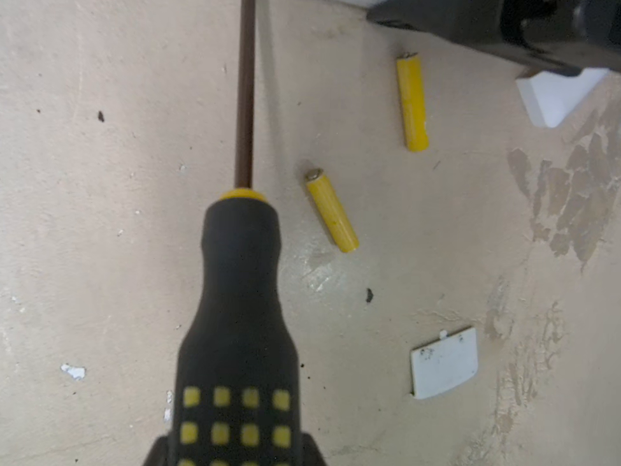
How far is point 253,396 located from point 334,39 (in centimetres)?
16.4

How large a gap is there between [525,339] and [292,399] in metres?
0.297

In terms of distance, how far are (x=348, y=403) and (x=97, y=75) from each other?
214mm

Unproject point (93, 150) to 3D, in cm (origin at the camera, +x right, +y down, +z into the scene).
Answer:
(-8.6, -3.0, 15.7)

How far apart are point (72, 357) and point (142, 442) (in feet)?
0.191

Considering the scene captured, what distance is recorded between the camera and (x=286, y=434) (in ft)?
0.232

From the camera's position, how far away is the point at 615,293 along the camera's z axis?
0.368 m

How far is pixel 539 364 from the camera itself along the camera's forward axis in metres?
0.348

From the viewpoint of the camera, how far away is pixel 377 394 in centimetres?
27.5

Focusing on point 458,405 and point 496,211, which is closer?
point 496,211

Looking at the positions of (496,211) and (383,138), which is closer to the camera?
(383,138)

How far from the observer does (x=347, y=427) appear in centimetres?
27.1

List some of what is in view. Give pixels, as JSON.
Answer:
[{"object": "screwdriver", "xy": [239, 308]}]

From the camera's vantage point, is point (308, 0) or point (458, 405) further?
point (458, 405)

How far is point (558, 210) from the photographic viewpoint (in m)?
0.307

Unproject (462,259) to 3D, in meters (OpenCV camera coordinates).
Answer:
(0.086, 0.014, 0.277)

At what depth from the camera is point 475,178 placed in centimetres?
26.3

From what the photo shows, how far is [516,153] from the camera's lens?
0.898ft
